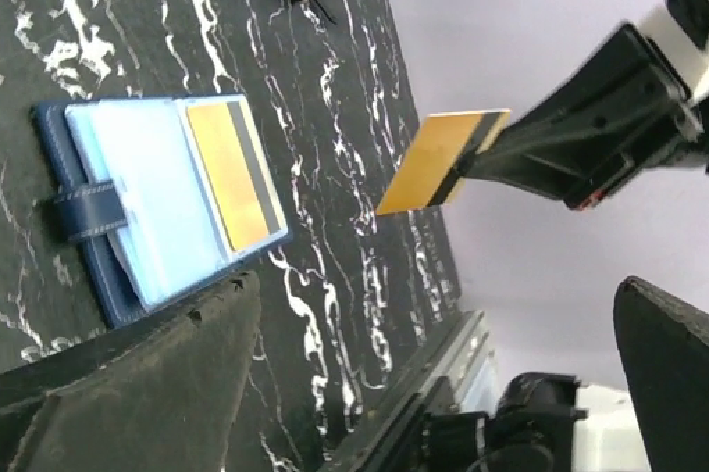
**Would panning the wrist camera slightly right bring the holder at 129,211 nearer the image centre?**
No

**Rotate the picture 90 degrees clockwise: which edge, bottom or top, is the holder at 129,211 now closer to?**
Top

